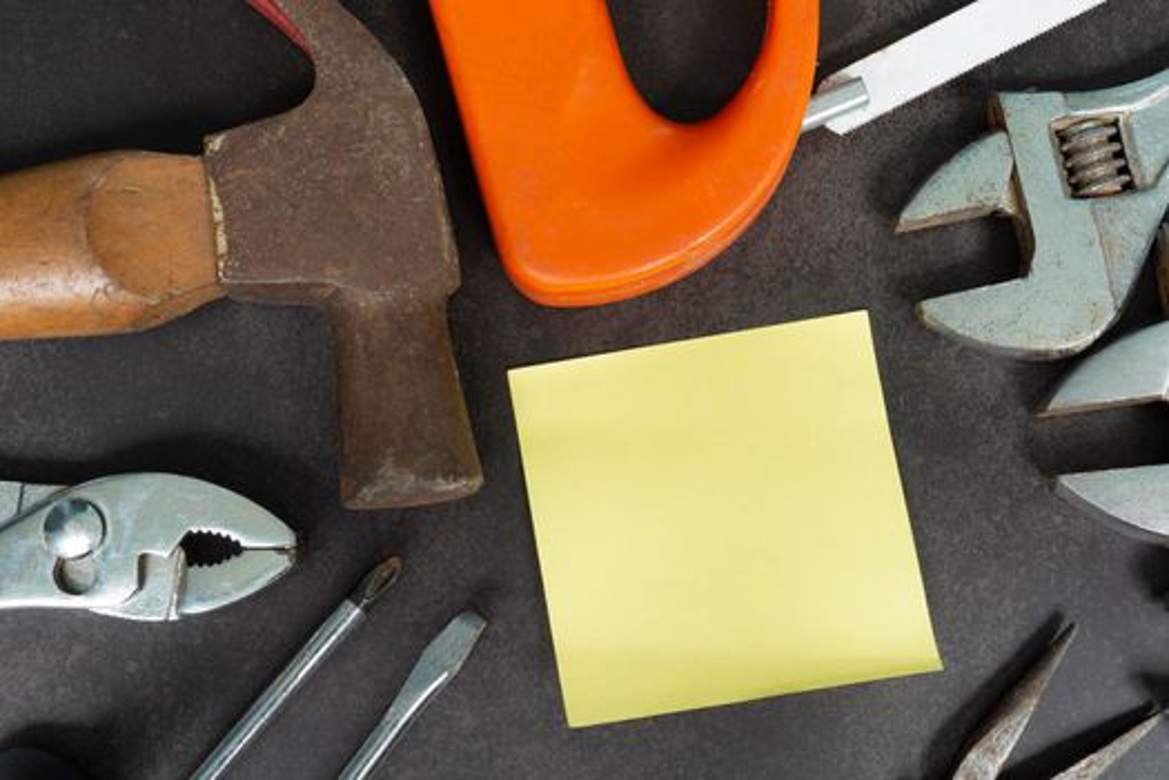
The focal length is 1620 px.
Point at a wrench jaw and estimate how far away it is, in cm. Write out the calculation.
Pixel: (1027, 299)
Edge pixels: (947, 163), (1065, 355)
Size in the image = sqrt((1065 - 947)^2 + (355 - 163)^2) = 225 px
Actual size: about 4.6 cm
Depth = focal length * actual size / size in the image = 1620 * 4.6 / 225 = 33.1 cm
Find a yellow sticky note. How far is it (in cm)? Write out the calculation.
Pixel: (720, 522)
Edge pixels: (519, 437), (925, 598)
Size in the image = sqrt((925 - 519)^2 + (598 - 437)^2) = 437 px
Actual size: about 9.1 cm
Depth = focal length * actual size / size in the image = 1620 * 9.1 / 437 = 33.7 cm
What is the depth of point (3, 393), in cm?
33.2
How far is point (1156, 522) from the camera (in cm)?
32.6
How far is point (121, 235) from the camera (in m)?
0.303
